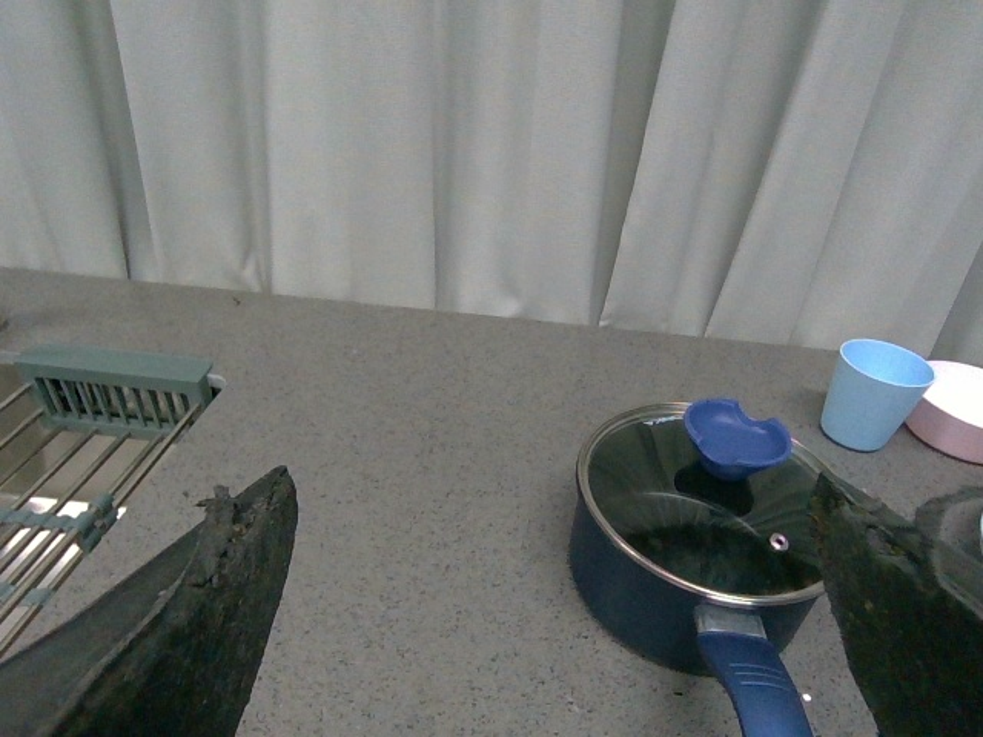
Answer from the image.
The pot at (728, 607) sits 26 cm from the gripper's fingertips.
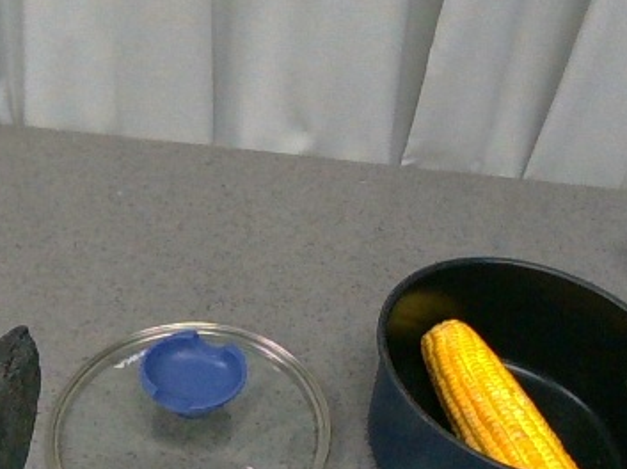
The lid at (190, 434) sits 35 cm from the gripper's fingertips.
